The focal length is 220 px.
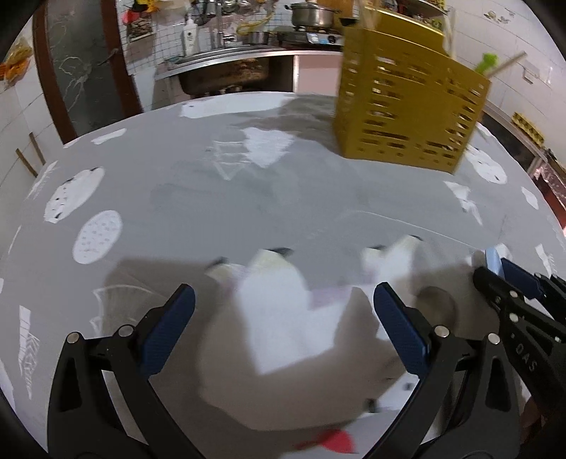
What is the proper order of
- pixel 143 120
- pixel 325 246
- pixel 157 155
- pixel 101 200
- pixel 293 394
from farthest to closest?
pixel 143 120
pixel 157 155
pixel 101 200
pixel 325 246
pixel 293 394

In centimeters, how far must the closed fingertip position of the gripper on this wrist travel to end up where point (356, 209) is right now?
7.8

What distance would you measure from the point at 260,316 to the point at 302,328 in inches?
0.93

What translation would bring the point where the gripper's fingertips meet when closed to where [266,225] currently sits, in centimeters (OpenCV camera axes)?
(-1.1, -3.5, 1.9)

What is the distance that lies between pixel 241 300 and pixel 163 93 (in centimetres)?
146.2

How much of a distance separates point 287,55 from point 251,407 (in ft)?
3.676

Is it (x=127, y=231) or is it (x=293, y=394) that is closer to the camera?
(x=293, y=394)

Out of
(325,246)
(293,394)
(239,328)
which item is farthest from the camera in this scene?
(325,246)

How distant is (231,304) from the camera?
0.382 feet

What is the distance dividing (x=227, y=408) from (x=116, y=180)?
23.2 cm

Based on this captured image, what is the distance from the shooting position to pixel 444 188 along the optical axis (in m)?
0.178

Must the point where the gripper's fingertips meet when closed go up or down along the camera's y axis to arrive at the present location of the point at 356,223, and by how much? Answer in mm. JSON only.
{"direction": "up", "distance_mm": 36}

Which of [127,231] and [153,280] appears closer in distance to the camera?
[153,280]

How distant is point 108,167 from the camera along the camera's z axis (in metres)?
0.199

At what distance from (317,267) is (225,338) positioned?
68mm

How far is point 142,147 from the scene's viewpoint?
0.218m

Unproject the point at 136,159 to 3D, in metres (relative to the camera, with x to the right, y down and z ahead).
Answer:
(-0.170, -0.076, 0.204)

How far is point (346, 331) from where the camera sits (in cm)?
10.6

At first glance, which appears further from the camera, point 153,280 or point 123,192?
point 123,192

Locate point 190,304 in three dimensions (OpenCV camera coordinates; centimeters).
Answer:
(-4.8, 4.1, 10.1)

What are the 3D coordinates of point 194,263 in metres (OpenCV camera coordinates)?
(-0.057, 0.025, 0.131)

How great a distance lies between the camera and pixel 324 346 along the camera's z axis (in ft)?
0.333

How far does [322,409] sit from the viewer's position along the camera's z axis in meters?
0.079

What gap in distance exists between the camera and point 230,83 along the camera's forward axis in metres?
0.811

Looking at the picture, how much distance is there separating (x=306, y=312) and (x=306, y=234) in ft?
0.172

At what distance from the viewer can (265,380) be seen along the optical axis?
9.0cm

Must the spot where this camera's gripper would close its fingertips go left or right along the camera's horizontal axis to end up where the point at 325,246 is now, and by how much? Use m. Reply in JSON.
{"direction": "right", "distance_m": 0.028}
